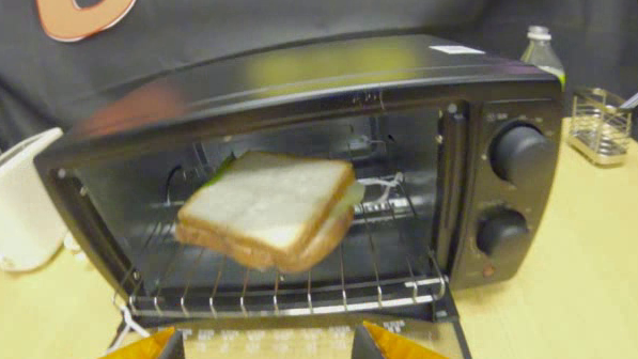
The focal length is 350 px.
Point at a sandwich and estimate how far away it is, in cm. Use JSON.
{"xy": [267, 214], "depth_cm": 21.7}
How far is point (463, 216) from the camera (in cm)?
18.1
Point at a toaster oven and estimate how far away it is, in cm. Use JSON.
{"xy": [405, 105], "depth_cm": 14.7}
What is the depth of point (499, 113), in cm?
14.1
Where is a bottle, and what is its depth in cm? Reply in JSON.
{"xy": [539, 53], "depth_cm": 27.0}
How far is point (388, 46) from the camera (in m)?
0.252
